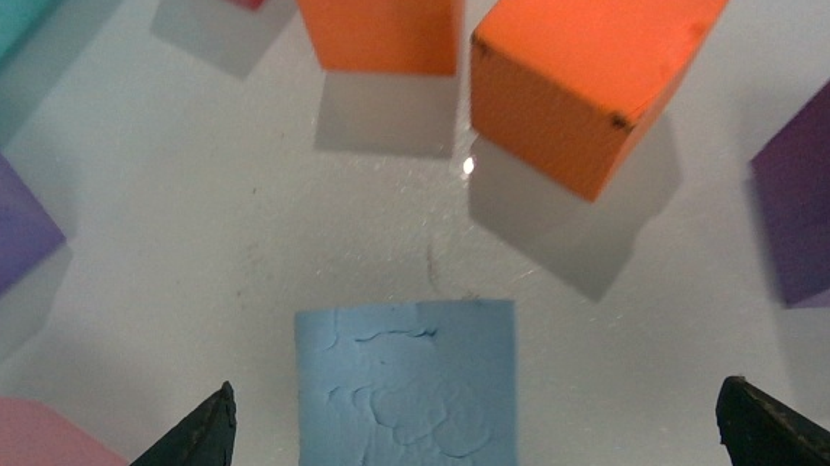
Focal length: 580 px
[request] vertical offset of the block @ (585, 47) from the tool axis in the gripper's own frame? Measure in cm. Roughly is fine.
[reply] Move the gripper 4 cm up.
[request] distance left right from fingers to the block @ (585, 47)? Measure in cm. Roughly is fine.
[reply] Just about 5 cm right.
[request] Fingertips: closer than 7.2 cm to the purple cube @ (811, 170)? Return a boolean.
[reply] False
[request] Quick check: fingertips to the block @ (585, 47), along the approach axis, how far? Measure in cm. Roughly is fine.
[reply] 12 cm more.
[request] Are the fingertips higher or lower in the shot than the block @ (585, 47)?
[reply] In the shot, the fingertips appear lower than the block @ (585, 47).
